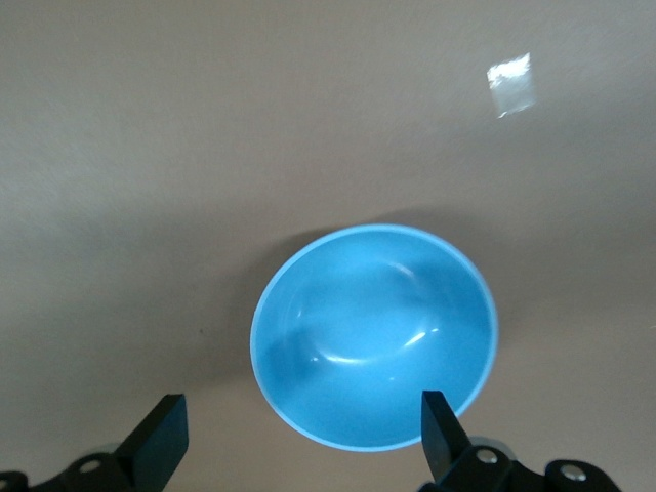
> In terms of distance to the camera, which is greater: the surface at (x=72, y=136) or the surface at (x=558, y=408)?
The surface at (x=558, y=408).
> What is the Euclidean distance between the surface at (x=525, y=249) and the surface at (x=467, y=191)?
5.8 centimeters.
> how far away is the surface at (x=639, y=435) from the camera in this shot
30.4 centimeters.
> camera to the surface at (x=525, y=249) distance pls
26.7 centimeters.
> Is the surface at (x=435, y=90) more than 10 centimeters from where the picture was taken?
Yes.
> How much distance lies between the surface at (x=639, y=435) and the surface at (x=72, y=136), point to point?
45.2 centimeters.
